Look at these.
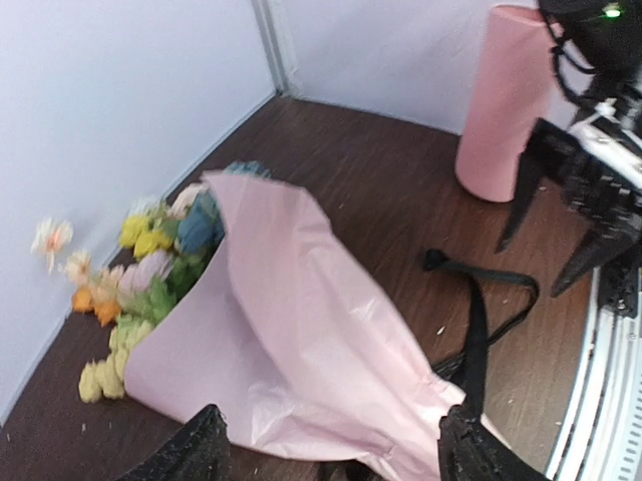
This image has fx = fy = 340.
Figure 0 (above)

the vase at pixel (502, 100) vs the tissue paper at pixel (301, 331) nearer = tissue paper
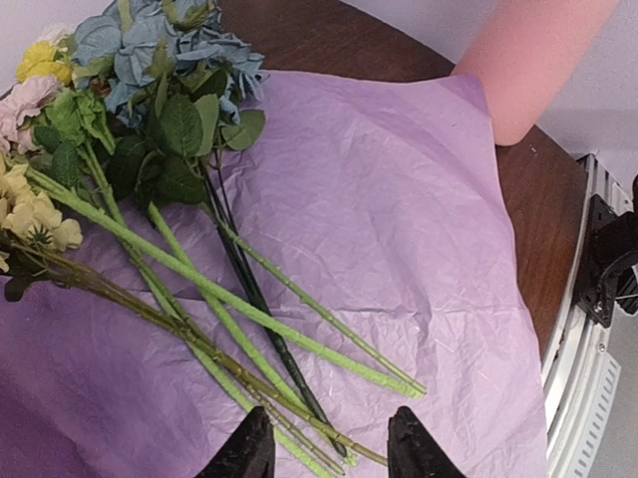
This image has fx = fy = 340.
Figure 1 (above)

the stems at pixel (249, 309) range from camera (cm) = 21.0
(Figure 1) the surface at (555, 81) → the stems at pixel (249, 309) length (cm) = 36.3
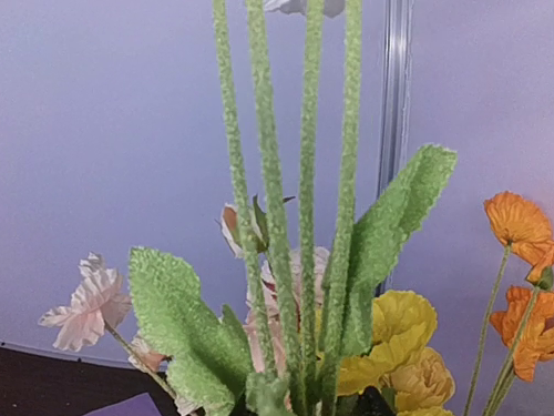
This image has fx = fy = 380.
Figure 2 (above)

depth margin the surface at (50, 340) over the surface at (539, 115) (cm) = 56.7
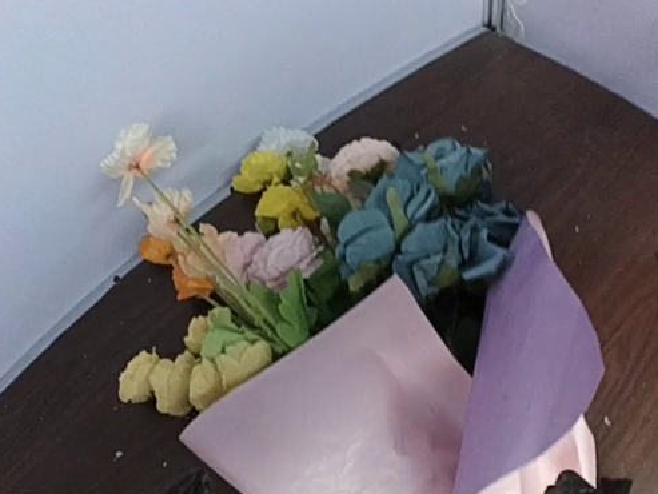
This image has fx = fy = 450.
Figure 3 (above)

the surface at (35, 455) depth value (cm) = 38.8
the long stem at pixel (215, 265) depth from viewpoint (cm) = 36.1
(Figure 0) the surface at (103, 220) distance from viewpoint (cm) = 49.8
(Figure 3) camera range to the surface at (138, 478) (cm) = 35.7
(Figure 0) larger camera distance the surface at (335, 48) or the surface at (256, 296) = surface at (335, 48)
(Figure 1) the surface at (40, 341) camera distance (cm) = 18.7
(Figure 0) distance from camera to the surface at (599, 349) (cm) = 31.9
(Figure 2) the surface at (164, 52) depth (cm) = 58.7
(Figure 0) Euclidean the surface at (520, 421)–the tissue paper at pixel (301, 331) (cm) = 26.1
